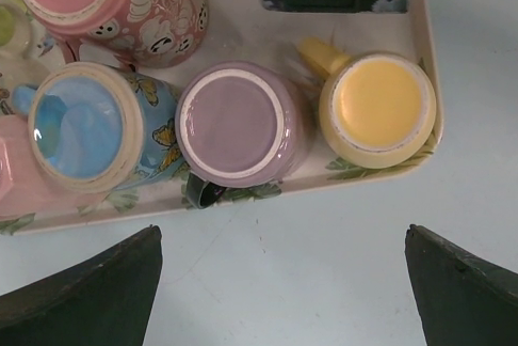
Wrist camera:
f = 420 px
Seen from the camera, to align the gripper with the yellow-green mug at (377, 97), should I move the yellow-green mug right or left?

left

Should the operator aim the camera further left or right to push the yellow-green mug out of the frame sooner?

left

